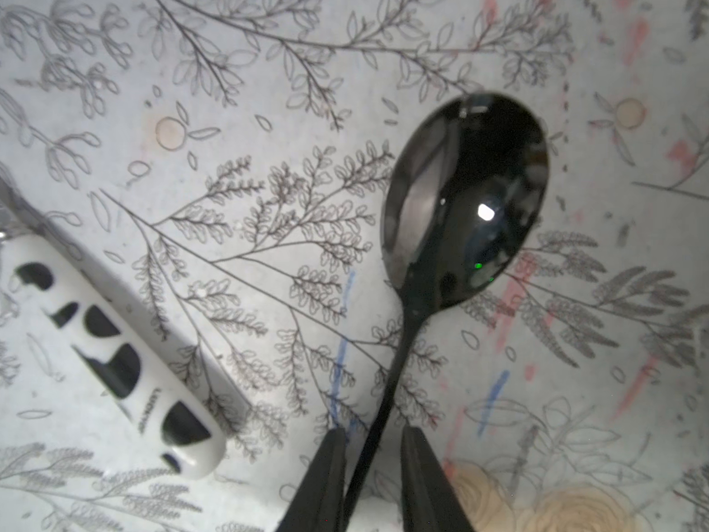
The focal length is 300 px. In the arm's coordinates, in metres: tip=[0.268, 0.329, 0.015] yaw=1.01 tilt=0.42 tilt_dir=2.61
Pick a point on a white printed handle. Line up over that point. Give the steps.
White printed handle: pixel (177, 426)
Spot straight below the gripper: (376, 441)
Offset right in the image ≈ -0.055 m
Offset up in the image ≈ 0.010 m
Image right, in the arm's axes = (cos(yaw), sin(yaw)) = (cos(1.01), sin(1.01)) = (0.532, 0.847)
Image up, in the arm's axes = (-sin(yaw), cos(yaw)) = (-0.847, 0.532)
Move = offset right × image right + offset up × image up = -0.055 × (0.532, 0.847) + 0.010 × (-0.847, 0.532) = (-0.038, -0.041) m
New position = tip + move = (0.268, 0.329) + (-0.038, -0.041) = (0.230, 0.288) m
Length of the move = √((-0.038)² + (-0.041)²) = 0.056 m
Already lined up (within 0.02 m)? 0.056 ≥ 0.02, so no
